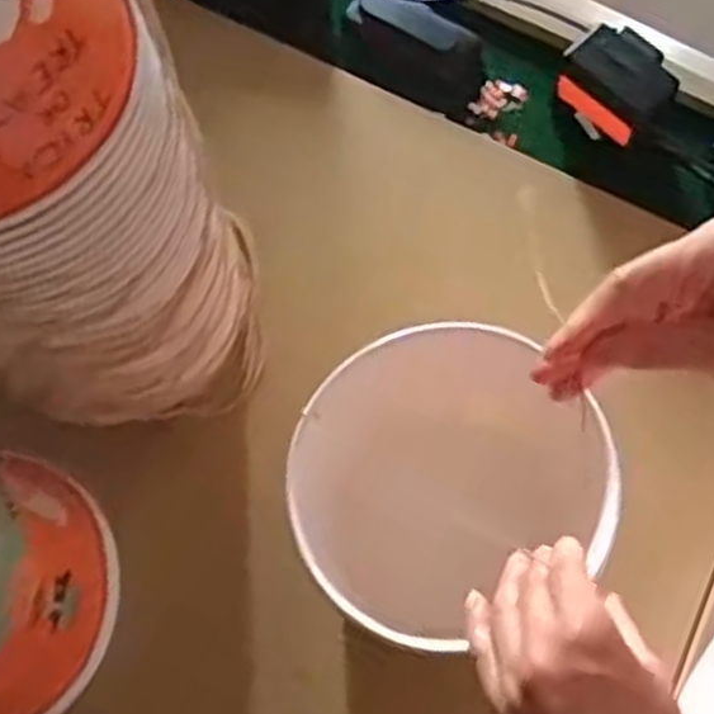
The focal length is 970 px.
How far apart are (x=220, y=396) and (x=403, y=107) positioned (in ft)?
0.83

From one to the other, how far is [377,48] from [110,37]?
38.2cm

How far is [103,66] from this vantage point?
1.245 feet

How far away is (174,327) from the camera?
1.794 ft

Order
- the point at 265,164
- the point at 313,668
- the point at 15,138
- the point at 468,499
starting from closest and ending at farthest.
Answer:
the point at 15,138 → the point at 468,499 → the point at 313,668 → the point at 265,164

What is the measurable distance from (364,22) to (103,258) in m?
0.36

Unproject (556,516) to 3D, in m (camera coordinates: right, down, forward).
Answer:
(0.105, 0.082, 0.509)

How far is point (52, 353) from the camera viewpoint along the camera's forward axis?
1.635 ft

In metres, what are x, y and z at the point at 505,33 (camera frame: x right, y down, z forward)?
(0.115, -0.252, 0.724)

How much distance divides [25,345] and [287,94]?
1.015 ft

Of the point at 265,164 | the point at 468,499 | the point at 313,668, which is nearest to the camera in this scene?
the point at 468,499

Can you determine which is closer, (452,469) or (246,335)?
(452,469)

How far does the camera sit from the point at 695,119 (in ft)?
2.13

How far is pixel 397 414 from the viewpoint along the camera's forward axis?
1.687 ft

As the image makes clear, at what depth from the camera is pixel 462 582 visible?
0.50m

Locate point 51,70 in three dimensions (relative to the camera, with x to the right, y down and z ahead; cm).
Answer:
(-11.0, -10.4, 35.3)

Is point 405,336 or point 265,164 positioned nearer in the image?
point 405,336

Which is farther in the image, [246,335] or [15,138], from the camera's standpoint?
[246,335]

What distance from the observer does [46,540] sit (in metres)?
0.53

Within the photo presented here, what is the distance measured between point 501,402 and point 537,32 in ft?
1.15

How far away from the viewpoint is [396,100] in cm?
70.7

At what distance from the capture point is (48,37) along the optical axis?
34.5 cm

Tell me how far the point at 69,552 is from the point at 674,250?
0.37 metres
